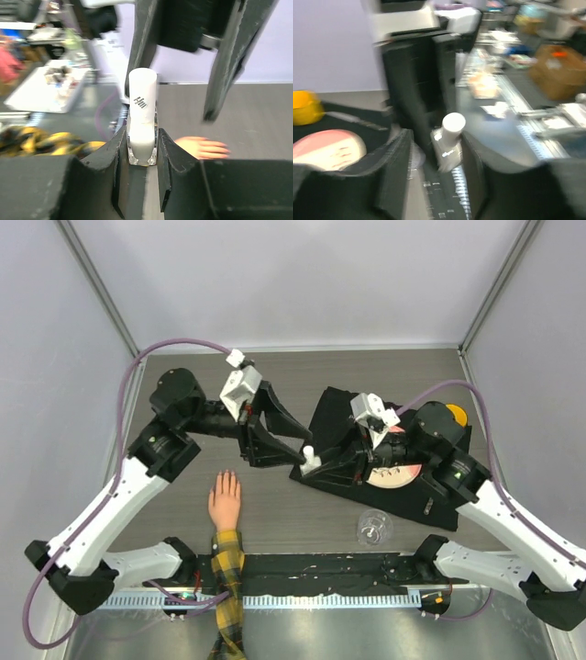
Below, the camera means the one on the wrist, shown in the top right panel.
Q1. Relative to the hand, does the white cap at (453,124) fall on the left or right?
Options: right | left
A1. right

